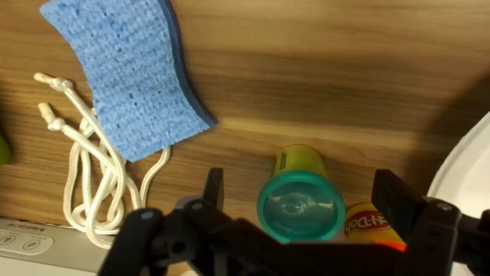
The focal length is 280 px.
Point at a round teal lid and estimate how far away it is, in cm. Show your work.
Location: (300, 202)
Edge pixels: (257, 208), (343, 203)
Size in the image = sqrt((343 - 257)^2 + (208 - 203)^2) = 86 px
Real size: about 4.9 cm
Distance = focal length * real size / size in the image = 280 * 4.9 / 86 = 16.0 cm
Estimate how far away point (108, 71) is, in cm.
17.8
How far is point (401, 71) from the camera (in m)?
0.173
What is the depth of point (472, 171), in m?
0.185
